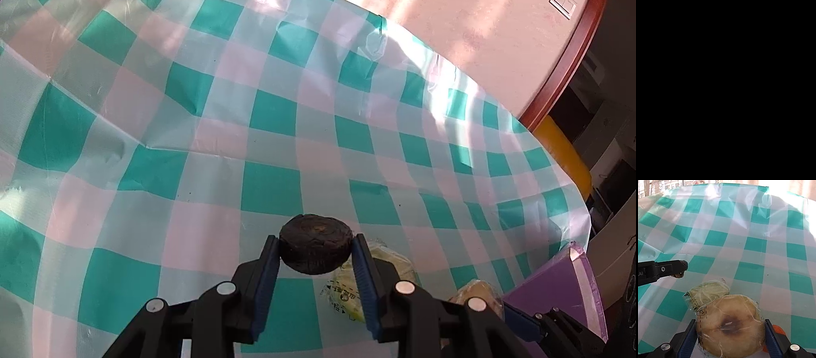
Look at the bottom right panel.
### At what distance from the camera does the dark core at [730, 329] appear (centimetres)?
roughly 9.8cm

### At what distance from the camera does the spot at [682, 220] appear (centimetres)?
roughly 38.2cm

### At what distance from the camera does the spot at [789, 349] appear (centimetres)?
roughly 6.3cm

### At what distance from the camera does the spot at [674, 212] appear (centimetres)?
roughly 38.4cm

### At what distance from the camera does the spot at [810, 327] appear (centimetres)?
roughly 16.2cm

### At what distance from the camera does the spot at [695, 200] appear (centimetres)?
roughly 38.9cm

